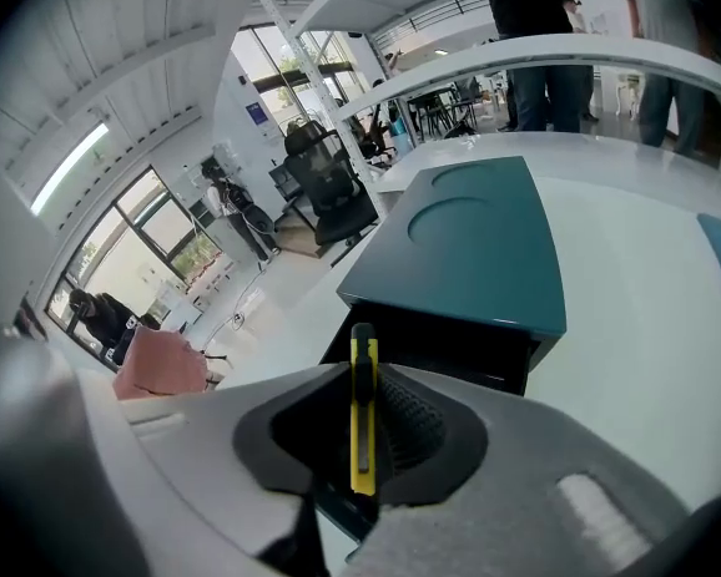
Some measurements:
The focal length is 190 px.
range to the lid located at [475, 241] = 12.5cm
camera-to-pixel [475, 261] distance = 11.5cm
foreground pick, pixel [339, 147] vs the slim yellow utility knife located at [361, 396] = The slim yellow utility knife located at [361, 396]
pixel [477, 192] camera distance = 15.7cm
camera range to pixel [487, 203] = 14.2cm
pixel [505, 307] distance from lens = 8.9cm
